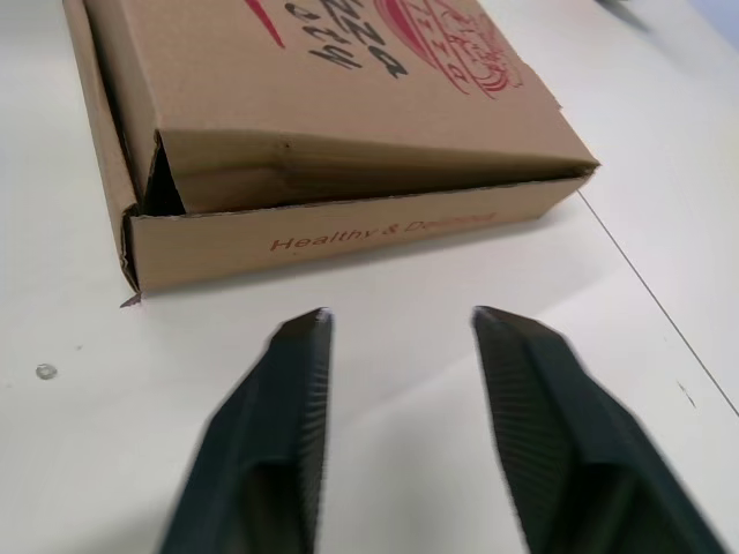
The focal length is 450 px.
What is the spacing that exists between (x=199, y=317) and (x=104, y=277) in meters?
0.029

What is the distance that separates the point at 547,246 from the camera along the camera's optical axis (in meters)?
0.215

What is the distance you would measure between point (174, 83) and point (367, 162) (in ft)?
0.171

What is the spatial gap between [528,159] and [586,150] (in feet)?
0.147

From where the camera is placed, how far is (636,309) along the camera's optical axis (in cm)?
21.7

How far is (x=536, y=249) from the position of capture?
0.211 metres

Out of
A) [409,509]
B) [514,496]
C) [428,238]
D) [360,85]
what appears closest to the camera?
[514,496]

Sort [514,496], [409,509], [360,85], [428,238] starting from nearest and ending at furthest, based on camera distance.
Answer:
1. [514,496]
2. [409,509]
3. [360,85]
4. [428,238]

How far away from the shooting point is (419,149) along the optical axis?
0.135m

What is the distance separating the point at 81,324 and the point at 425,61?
148 millimetres

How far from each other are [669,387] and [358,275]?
0.492ft

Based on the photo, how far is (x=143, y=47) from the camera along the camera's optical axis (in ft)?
0.326

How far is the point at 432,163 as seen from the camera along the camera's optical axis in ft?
0.475

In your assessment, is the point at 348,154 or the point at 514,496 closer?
the point at 514,496

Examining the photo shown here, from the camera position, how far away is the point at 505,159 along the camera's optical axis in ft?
0.548

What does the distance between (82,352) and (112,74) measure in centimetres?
7.6

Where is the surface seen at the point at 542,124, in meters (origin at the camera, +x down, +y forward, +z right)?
(-0.067, 0.195, 0.074)

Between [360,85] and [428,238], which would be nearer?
[360,85]

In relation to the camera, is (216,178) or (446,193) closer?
(216,178)

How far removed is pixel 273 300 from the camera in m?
0.145

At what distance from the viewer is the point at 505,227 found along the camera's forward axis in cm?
21.1

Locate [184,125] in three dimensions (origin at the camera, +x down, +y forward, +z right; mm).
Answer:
(-31, 92, -38)

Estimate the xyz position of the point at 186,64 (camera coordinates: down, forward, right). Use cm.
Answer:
(-4.9, 10.2, -4.2)
